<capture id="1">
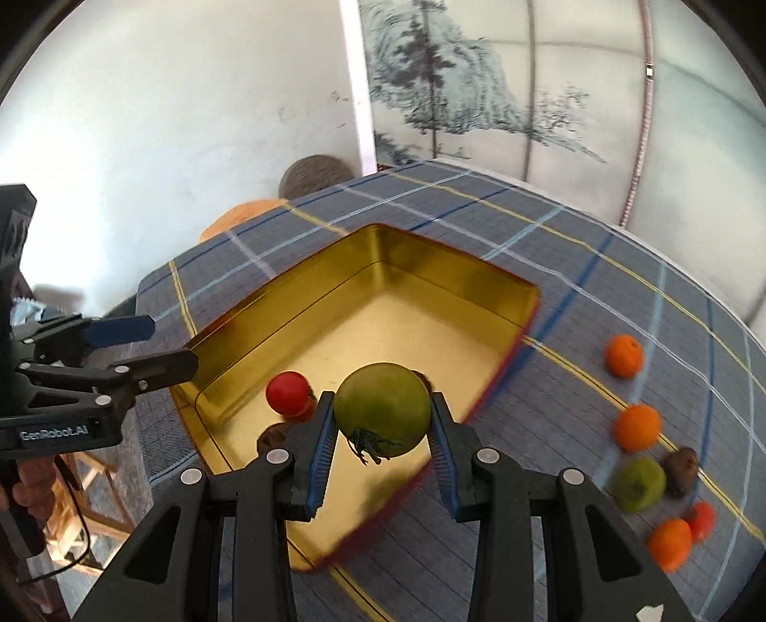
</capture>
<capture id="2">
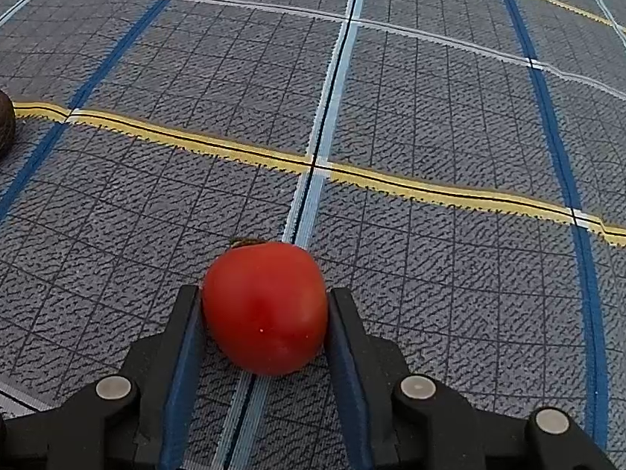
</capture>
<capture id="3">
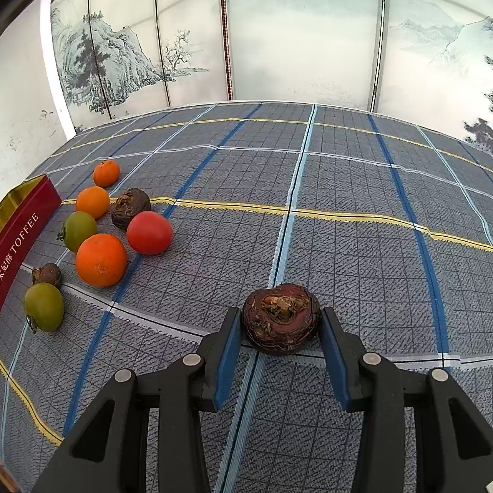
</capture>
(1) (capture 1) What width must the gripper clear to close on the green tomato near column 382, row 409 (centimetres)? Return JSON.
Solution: {"answer_cm": 4}
